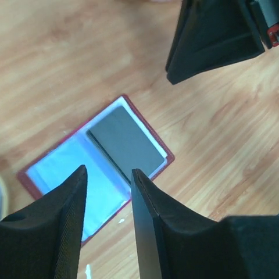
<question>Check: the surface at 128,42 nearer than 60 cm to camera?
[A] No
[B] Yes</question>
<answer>[B] Yes</answer>
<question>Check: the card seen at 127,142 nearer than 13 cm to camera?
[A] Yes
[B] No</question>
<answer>[B] No</answer>
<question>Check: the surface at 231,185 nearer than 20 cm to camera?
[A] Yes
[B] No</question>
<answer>[B] No</answer>
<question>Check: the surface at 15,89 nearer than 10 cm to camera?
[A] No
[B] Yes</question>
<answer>[A] No</answer>
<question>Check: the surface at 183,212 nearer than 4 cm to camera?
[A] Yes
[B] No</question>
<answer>[B] No</answer>
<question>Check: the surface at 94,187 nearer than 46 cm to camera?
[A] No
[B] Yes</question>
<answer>[B] Yes</answer>
